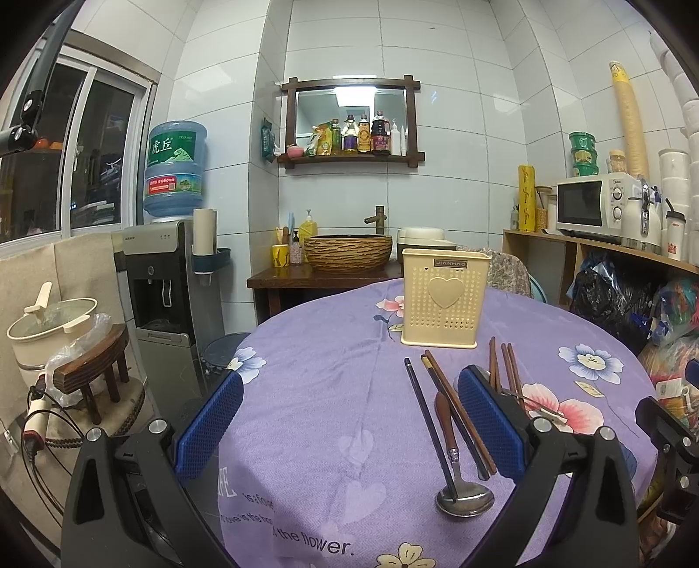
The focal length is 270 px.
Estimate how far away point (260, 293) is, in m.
1.119
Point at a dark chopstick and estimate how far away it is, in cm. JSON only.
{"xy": [409, 365], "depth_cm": 36.6}
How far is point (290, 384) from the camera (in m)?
0.329
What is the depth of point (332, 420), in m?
0.265
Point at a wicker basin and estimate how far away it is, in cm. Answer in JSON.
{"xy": [331, 253], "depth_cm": 101.5}
